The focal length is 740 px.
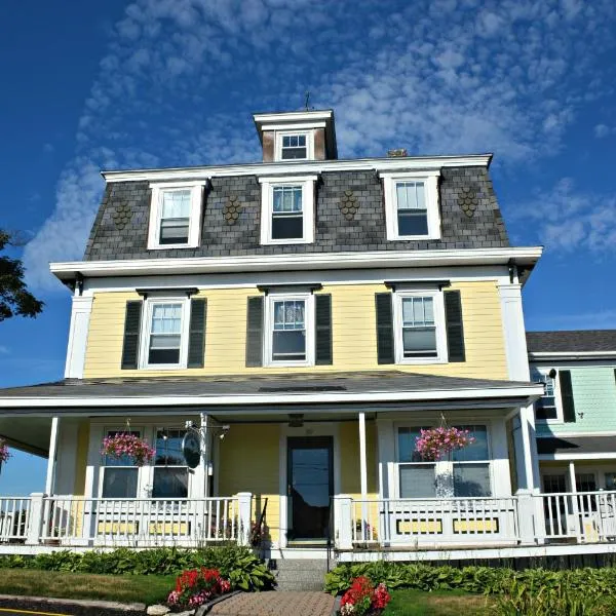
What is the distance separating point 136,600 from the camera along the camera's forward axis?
10023mm

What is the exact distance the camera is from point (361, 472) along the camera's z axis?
1342 centimetres

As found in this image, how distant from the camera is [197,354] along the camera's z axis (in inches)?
646

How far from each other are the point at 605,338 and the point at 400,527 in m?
11.3

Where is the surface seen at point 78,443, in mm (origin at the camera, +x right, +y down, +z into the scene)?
(-4831, 2843, 15648)

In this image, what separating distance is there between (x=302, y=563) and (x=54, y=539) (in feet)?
14.8

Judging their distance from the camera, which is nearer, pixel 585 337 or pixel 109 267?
pixel 109 267

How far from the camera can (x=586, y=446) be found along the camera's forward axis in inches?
738

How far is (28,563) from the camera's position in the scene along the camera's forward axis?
41.1ft

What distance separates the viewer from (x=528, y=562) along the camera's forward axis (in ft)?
42.3

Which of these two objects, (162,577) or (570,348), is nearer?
(162,577)

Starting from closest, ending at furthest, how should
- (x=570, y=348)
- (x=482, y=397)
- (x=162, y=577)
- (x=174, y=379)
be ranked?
1. (x=162, y=577)
2. (x=482, y=397)
3. (x=174, y=379)
4. (x=570, y=348)

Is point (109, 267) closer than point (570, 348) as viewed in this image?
Yes

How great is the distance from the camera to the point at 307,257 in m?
16.5

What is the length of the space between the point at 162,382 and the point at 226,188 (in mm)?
5268

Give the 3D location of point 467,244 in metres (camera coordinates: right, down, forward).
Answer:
(3.59, -1.42, 16.70)

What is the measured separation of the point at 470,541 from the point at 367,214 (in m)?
7.81

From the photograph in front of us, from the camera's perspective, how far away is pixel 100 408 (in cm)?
1416

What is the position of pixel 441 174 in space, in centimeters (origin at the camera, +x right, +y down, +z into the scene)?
(324, -324, 1795)

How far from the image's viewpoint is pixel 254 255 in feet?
55.1

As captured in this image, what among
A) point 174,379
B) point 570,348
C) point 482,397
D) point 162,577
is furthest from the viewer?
point 570,348

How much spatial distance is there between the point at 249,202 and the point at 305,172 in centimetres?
152

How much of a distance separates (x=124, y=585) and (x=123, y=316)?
24.4 ft
